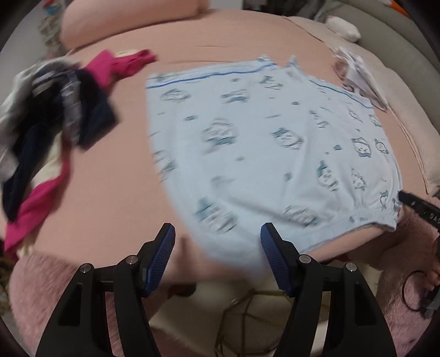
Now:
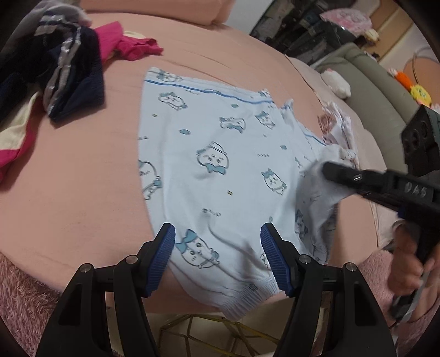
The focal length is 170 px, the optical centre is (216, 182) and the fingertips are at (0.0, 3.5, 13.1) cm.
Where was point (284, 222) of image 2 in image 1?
[305, 177]
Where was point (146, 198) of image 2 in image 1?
[162, 180]
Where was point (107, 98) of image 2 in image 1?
[120, 114]
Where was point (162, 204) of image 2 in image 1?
[178, 181]
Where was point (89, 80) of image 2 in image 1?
[100, 105]
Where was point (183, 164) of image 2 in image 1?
[192, 144]
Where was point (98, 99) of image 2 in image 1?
[112, 117]
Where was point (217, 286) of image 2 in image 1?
[238, 249]
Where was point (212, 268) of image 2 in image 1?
[229, 232]
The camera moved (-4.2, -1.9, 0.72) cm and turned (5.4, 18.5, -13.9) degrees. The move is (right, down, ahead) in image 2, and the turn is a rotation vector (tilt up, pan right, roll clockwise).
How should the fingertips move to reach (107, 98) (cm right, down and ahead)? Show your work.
In image 1: (120, 114)
Lens distortion: too large to triangulate
Estimated depth ≈ 16.0 cm
Right of the camera ≈ -13.5 cm
Down from the camera ≈ -10.5 cm
Offset = (right, down, depth) - fingertips = (-13.5, -10.5, 16.0) - (0.0, 3.5, 13.1) = (-13.5, -14.0, 2.9) cm
Between the fingers? no
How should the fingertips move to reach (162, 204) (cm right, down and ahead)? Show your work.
In image 1: (178, 181)
Lens distortion: small
Without the rotation = (178, 181) rotated by (-5.4, -18.5, 13.9) degrees = (113, 180)
Parallax in x = 113 - 162 = -49 px
Pixels from centre = 113 - 216 = -103 px
Depth = (focal length · move right - pixels from centre · move ahead) / parallax = (170 · (-4.2) - (-103) · 0.72) / (-49) = (-714 - (-74.16)) / (-49) = -639.84 / (-49) = 13.1 cm
Right of the camera ≈ -4.3 cm
Down from the camera ≈ 1.8 cm
Offset = (right, down, depth) - fingertips = (-4.3, 1.8, 13.1) - (0.0, 3.5, 13.1) = (-4.3, -1.7, 0.0) cm
Between the fingers? maybe
